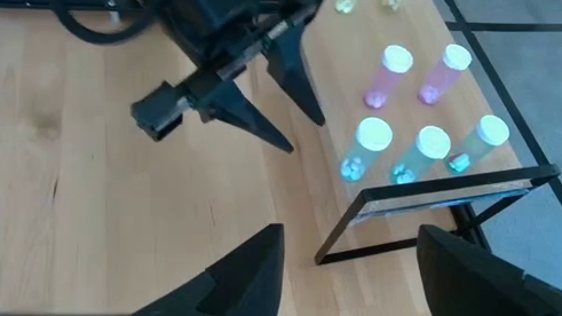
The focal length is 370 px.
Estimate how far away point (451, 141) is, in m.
0.378
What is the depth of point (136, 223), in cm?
41.5
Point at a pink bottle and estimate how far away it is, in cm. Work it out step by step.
Position in the image: (397, 60)
Edge pixels: (373, 107), (403, 47)
Size in pixels = √((403 − 373)² + (107 − 47)²) = 67 px
True size ≈ 6.4 cm
Depth = focal length × true size / size in pixels = 370 × 6.4 / 67 = 35.3 cm
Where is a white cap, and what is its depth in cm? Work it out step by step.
Position in the image: (374, 134)
Edge pixels: (358, 126), (390, 142)
Size in pixels = √((390 − 358)² + (142 − 126)²) = 36 px
True size ≈ 2.7 cm
Depth = focal length × true size / size in pixels = 370 × 2.7 / 36 = 27.8 cm
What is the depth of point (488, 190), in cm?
33.5
